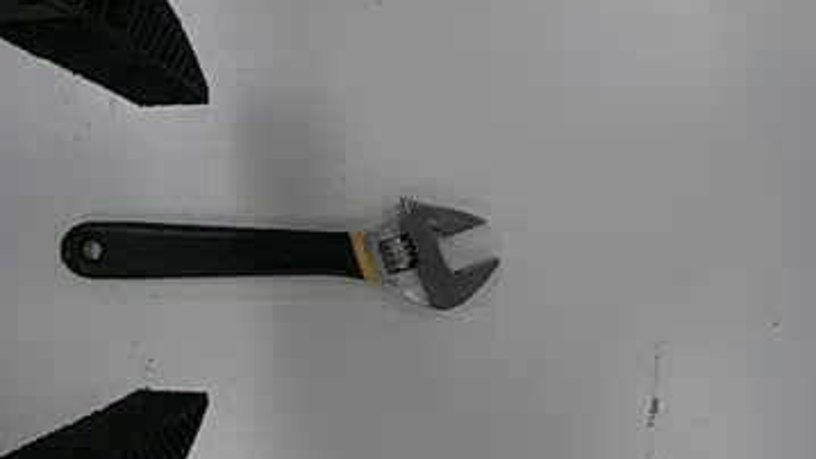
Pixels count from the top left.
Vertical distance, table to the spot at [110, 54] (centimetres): 5.4
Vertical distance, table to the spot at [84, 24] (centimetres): 7.1
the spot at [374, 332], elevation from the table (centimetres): 0.0
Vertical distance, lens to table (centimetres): 23.1
